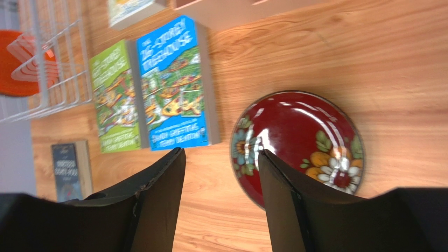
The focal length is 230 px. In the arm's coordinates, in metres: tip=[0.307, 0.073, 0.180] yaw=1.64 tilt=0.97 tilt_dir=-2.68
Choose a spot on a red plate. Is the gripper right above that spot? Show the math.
Red plate: pixel (293, 123)
Where the gripper would land: (283, 136)
Error right in the image ≈ 0.013 m
Error up in the image ≈ 0.016 m
Image right, in the arm's axes = (cos(yaw), sin(yaw)) = (cos(1.64), sin(1.64)) = (-0.069, 0.998)
Image up, in the arm's axes = (-sin(yaw), cos(yaw)) = (-0.998, -0.069)
Move = error right × image right + error up × image up = 0.013 × (-0.069, 0.998) + 0.016 × (-0.998, -0.069) = (-0.017, 0.012) m
Goal = tip + move = (0.307, 0.073) + (-0.017, 0.012) = (0.290, 0.085) m
Distance to move = √((-0.017)² + 0.012²) = 0.021 m
Lined up (within 0.02 m)? 0.021 ≥ 0.02, so no
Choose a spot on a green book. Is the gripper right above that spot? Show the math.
Green book: pixel (117, 91)
Where the gripper would land: (283, 136)
Error right in the image ≈ -0.303 m
Error up in the image ≈ 0.077 m
Image right, in the arm's axes = (cos(yaw), sin(yaw)) = (cos(1.64), sin(1.64)) = (-0.069, 0.998)
Image up, in the arm's axes = (-sin(yaw), cos(yaw)) = (-0.998, -0.069)
Move = error right × image right + error up × image up = -0.303 × (-0.069, 0.998) + 0.077 × (-0.998, -0.069) = (-0.056, -0.308) m
Goal = tip + move = (0.307, 0.073) + (-0.056, -0.308) = (0.251, -0.235) m
Distance to move = √((-0.056)² + (-0.308)²) = 0.313 m
Lined up (within 0.02 m)? 0.313 ≥ 0.02, so no
